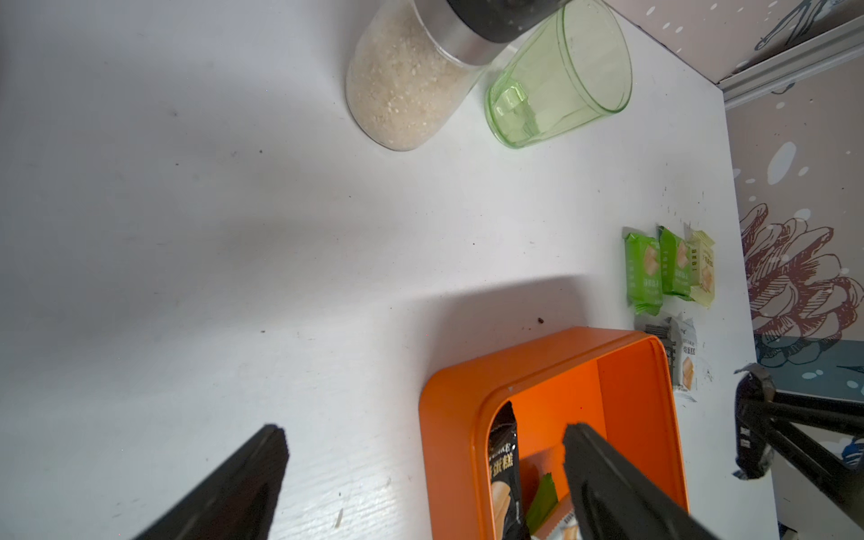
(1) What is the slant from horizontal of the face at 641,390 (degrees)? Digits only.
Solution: 87
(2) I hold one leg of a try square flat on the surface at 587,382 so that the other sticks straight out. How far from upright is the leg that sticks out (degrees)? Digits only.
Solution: 1
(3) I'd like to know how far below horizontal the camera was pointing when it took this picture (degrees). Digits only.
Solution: 59
